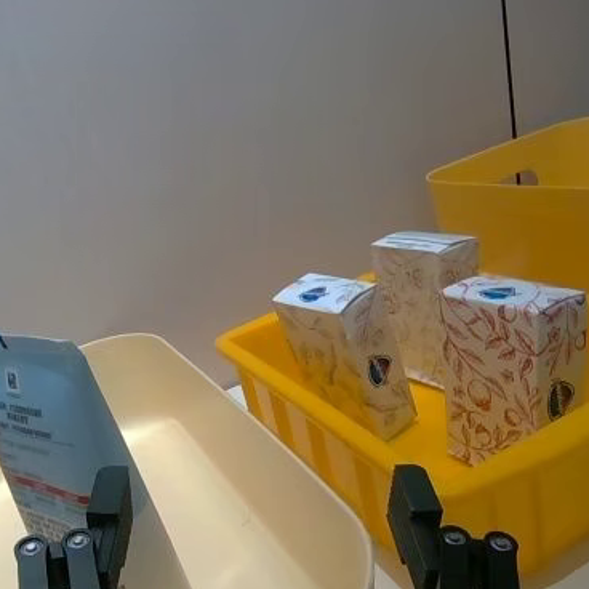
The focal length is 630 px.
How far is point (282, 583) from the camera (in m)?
0.313
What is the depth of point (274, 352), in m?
0.450
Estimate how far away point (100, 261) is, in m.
0.461
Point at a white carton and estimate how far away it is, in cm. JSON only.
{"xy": [340, 333], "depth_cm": 35.2}
